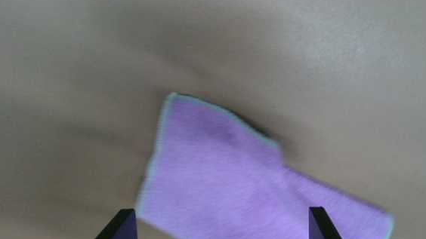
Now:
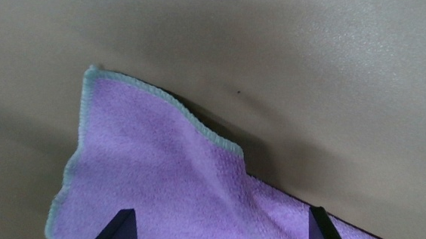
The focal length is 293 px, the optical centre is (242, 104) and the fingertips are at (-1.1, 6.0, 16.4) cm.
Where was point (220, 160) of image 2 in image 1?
[265, 154]
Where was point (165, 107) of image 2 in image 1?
[223, 119]
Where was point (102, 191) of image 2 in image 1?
[176, 180]
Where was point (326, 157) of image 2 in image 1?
[336, 147]
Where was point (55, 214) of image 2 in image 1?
[144, 198]
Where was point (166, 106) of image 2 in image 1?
[224, 118]
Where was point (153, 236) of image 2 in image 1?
[214, 210]
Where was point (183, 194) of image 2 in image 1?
[235, 179]
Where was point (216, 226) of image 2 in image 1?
[258, 201]
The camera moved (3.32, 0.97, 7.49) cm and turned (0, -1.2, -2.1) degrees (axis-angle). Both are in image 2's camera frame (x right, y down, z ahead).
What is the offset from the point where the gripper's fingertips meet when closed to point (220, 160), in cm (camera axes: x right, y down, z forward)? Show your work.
Match in image 1: (265, 154)
Lens distortion: small
With the camera's turn undone = (265, 154) rotated by (0, 1.2, 2.1) degrees = (269, 155)
Shift in x = 269 - 220 = 49 px
Pixels from centre = 269 - 242 = 27 px
Depth = (focal length * move right - pixels from centre * move ahead) / shift = (293 * 3.32 - 27 * 7.49) / 49 = (972.76 - 202.23) / 49 = 770.53 / 49 = 15.7 cm
Right of the camera = (x - centre x) * depth / focal length = (220 - 242) * 15.7 / 293 = -1.2 cm
Down from the camera = (y - centre y) * depth / focal length = (160 - 104) * 15.7 / 293 = 3.0 cm
Offset = (right, down, depth) - fingertips = (-1.2, 3.0, 15.7) - (-1.1, 6.0, 16.4) = (-0.1, -3.0, -0.7) cm
Between the fingers? no
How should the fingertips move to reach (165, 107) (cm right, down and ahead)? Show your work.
Match in image 1: (223, 119)
Lens distortion: small
With the camera's turn undone = (223, 119) rotated by (0, 1.2, 2.1) degrees = (229, 118)
Shift in x = 229 - 165 = 64 px
Pixels from centre = 229 - 242 = -13 px
Depth = (focal length * move right - pixels from centre * move ahead) / shift = (293 * 3.32 - (-13) * 7.49) / 64 = (972.76 - (-97.37)) / 64 = 1070.13 / 64 = 16.7 cm
Right of the camera = (x - centre x) * depth / focal length = (165 - 242) * 16.7 / 293 = -4.4 cm
Down from the camera = (y - centre y) * depth / focal length = (107 - 104) * 16.7 / 293 = 0.2 cm
Offset = (right, down, depth) - fingertips = (-4.4, 0.2, 16.7) - (-1.1, 6.0, 16.4) = (-3.3, -5.8, 0.3) cm
Between the fingers? no
